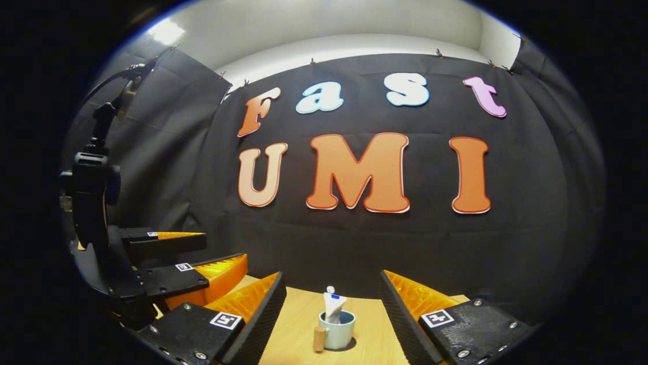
[INFO] deeper object, point (350,112) vs point (205,218): point (205,218)
[INFO] point (211,150) z distance from camera: 89.2 cm
[INFO] further back: point (262,179) or point (417,176): point (262,179)
[INFO] further back: point (395,261) or point (196,164): point (196,164)
